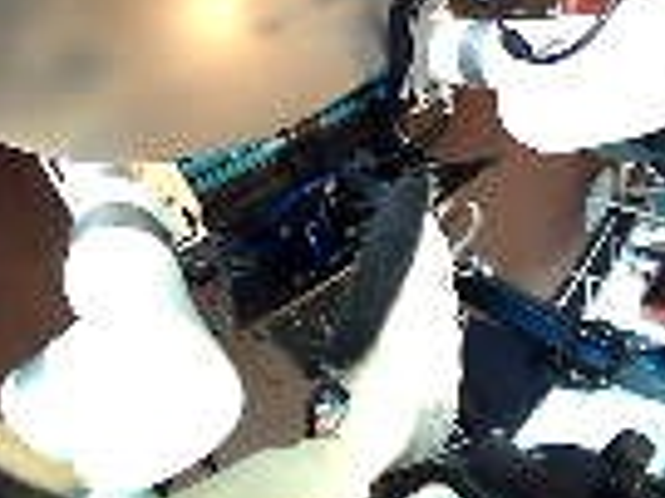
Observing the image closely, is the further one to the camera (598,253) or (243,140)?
(598,253)

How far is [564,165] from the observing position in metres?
2.312

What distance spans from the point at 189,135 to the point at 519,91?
325mm

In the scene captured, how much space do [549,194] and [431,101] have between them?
222.4 cm

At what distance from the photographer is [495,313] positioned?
31.30 inches

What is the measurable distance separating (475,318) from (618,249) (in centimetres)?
312.8

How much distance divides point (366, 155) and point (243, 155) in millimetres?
155

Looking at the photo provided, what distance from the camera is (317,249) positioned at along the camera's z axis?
21.89 inches

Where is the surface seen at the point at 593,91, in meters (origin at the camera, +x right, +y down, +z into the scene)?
(0.218, -0.113, 0.250)

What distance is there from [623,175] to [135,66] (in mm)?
3887

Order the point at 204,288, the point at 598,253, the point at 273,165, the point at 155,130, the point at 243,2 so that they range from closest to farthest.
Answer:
1. the point at 243,2
2. the point at 155,130
3. the point at 273,165
4. the point at 204,288
5. the point at 598,253

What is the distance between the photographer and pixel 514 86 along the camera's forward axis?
311mm

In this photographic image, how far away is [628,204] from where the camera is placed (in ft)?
9.669

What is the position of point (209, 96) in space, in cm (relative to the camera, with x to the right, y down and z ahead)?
(-12.4, -13.1, 35.5)

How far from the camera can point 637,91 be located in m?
0.221

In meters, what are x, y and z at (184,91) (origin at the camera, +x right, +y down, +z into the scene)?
(-0.145, -0.128, 0.343)

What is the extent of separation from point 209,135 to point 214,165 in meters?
0.097

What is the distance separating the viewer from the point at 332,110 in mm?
496

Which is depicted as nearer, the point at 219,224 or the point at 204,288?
the point at 219,224

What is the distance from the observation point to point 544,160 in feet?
7.015

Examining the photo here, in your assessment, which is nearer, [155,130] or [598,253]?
[155,130]

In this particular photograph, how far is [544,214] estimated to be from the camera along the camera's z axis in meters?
2.415

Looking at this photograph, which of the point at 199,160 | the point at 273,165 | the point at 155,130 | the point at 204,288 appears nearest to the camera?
the point at 155,130
